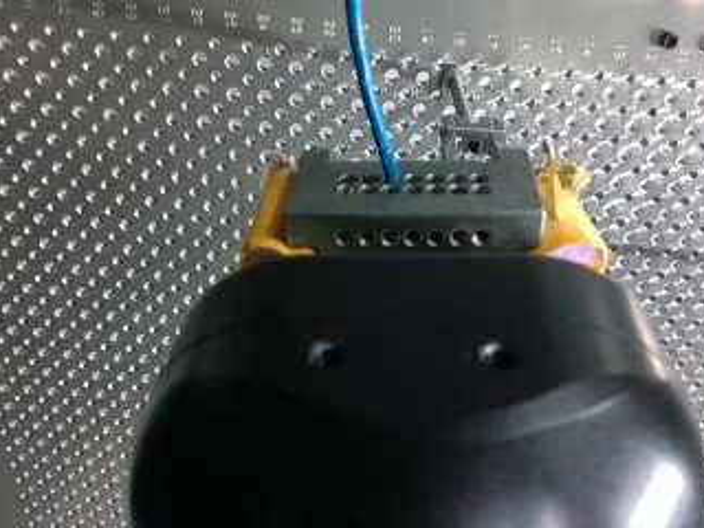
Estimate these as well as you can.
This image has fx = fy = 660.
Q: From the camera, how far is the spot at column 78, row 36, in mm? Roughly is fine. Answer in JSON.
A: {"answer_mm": 419}
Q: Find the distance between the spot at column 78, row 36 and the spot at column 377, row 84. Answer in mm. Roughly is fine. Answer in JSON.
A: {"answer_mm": 186}
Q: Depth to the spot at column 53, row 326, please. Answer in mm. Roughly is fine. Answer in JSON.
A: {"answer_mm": 535}
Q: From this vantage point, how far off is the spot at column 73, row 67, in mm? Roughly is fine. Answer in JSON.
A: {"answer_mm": 429}
